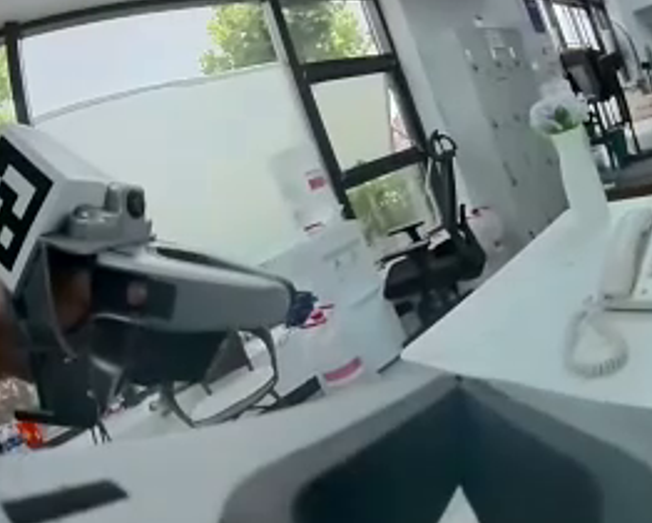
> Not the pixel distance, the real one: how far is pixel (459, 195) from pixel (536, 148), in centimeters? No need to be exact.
77
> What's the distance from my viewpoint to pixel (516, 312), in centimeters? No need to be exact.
57
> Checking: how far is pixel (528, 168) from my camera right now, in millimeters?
2550
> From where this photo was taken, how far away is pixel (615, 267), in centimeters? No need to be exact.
42
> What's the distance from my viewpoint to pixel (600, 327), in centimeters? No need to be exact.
40
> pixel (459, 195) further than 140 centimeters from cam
yep
